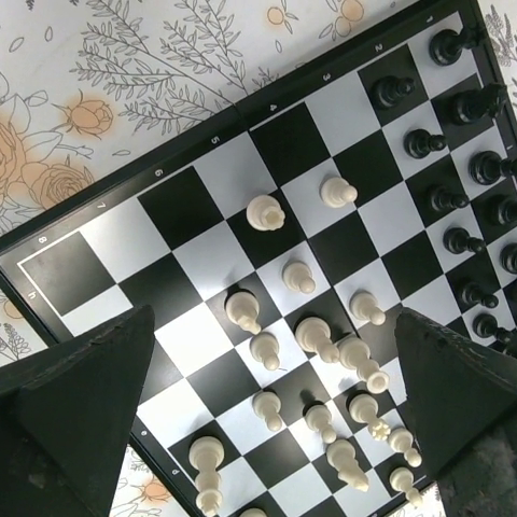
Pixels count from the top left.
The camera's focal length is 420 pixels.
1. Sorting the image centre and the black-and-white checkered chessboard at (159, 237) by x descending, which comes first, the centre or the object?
the centre
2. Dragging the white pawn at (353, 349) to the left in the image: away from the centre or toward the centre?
toward the centre
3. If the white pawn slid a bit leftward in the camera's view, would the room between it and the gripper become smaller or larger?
smaller
